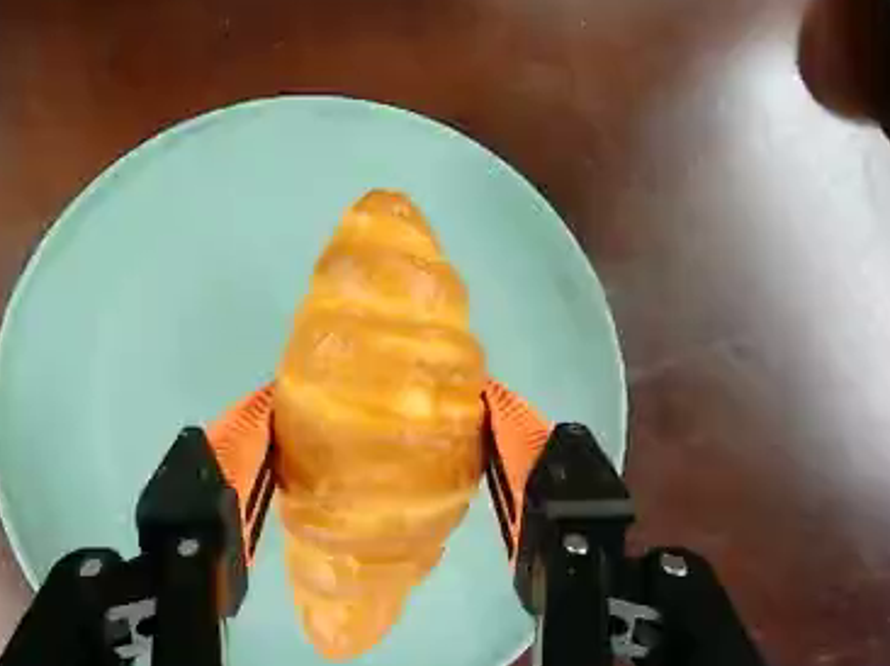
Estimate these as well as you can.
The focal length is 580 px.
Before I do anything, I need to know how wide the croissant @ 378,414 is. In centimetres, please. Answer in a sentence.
The estimated width of the croissant @ 378,414 is 5.7 cm.
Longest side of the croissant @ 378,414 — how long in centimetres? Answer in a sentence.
The real-world length of the croissant @ 378,414 comes to approximately 13.3 cm.
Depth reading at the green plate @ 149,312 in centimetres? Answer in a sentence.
The range from the camera to the green plate @ 149,312 is 24.6 cm.
